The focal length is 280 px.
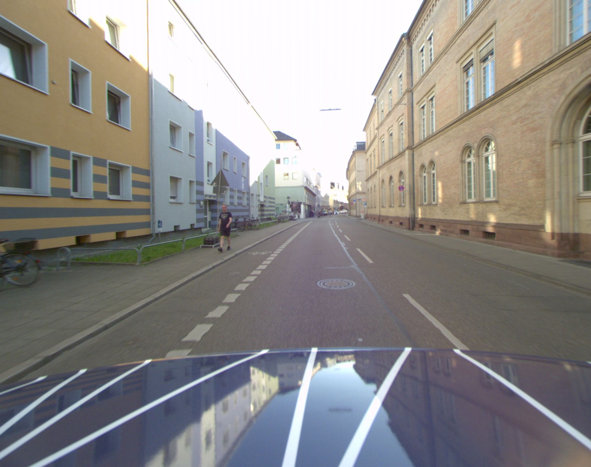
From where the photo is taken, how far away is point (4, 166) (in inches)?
290

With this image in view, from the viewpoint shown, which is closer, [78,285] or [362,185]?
[78,285]

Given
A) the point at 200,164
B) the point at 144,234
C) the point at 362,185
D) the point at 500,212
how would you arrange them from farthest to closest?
1. the point at 362,185
2. the point at 200,164
3. the point at 144,234
4. the point at 500,212

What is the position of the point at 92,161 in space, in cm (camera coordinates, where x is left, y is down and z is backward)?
(657, -238, -938)

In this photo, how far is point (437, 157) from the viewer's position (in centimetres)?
1521

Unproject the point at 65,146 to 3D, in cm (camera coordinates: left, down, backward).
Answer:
(664, -258, -839)

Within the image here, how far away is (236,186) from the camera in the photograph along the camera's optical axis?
23.7 metres

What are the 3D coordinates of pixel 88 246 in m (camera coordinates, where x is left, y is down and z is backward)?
(6.53, 0.35, -9.44)

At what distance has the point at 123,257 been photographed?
9.51m

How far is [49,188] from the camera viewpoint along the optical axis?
315 inches

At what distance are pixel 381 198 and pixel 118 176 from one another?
75.7 feet

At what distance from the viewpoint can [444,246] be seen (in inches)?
440

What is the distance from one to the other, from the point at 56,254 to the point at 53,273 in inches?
38.4

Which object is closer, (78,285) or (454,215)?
(78,285)

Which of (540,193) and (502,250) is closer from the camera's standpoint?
(540,193)

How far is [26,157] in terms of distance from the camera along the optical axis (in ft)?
25.2

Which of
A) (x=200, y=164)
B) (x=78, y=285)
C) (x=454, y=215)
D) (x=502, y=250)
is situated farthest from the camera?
(x=200, y=164)

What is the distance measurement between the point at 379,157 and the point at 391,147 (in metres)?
3.67

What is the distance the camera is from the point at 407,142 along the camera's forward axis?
19.0 m

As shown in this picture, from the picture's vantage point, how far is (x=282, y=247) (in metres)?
12.9

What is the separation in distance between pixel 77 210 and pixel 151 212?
3743 millimetres

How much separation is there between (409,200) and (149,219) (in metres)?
16.1

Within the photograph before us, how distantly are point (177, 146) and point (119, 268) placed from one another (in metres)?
8.97
